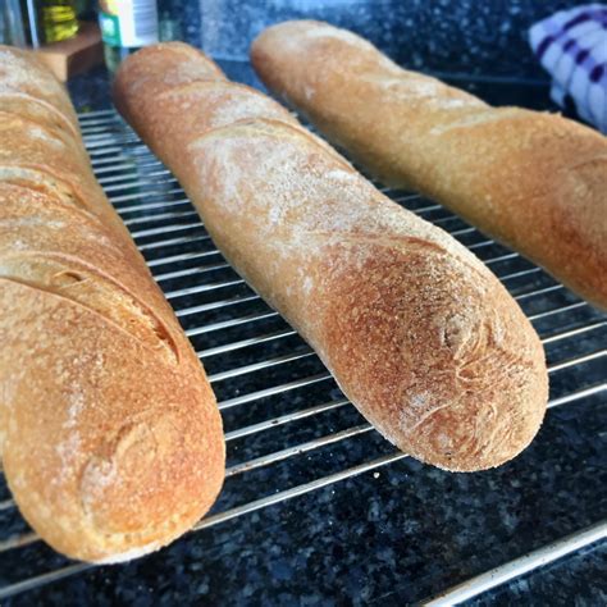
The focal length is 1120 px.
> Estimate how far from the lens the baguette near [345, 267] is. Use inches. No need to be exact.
approx. 20 inches
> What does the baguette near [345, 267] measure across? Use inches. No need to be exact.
approx. 3 inches
